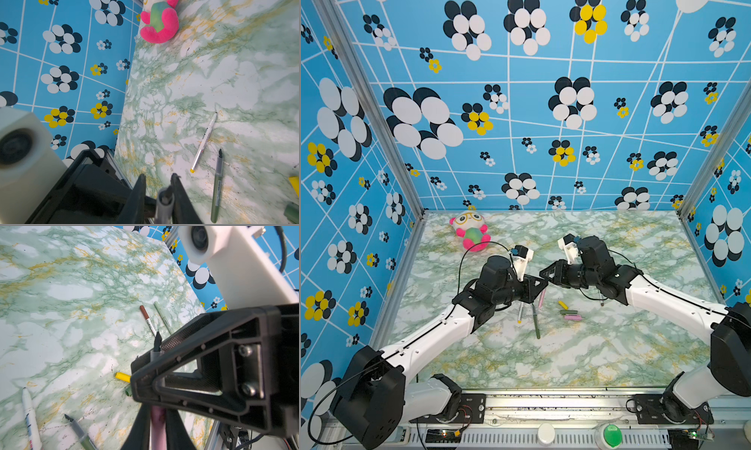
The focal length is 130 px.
| the spot at pixel (x=298, y=9) depth value | 0.159 meters. |
| the dark green pen at (x=217, y=189) observed depth | 0.219 meters. |
| camera depth of the white pen at (x=204, y=142) | 0.248 meters. |
| sensor-to-dark green cap at (x=296, y=215) distance | 0.142 meters. |
